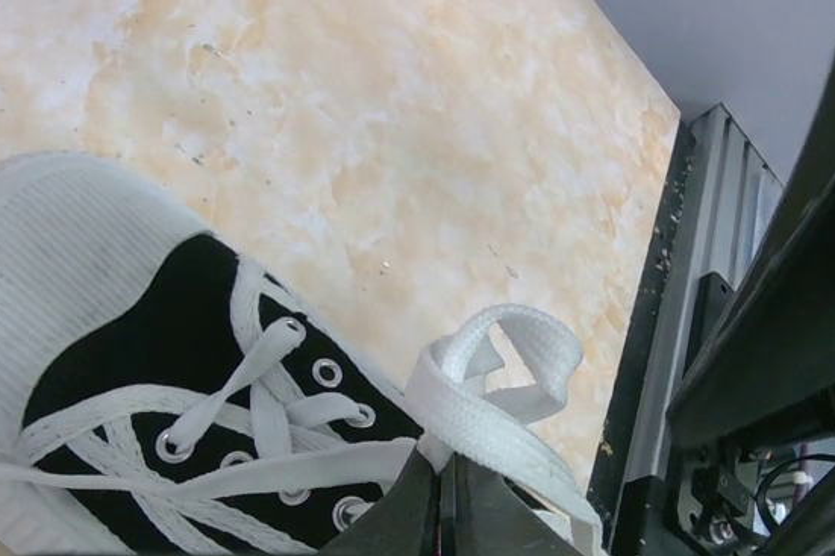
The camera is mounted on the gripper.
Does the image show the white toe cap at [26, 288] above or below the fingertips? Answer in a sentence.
The white toe cap at [26, 288] appears above the fingertips in the image.
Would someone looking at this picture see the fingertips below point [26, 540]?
No.
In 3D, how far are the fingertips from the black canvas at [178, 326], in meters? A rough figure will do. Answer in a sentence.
The gap between the jaw tips and the black canvas at [178, 326] is about 0.08 m.
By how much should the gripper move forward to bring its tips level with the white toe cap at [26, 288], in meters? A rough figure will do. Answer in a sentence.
Along where the gripper points, the separation between its tips and the white toe cap at [26, 288] is 0.03 m.
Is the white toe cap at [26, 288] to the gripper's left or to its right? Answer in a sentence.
From the hand's current position, the white toe cap at [26, 288] is to the left.
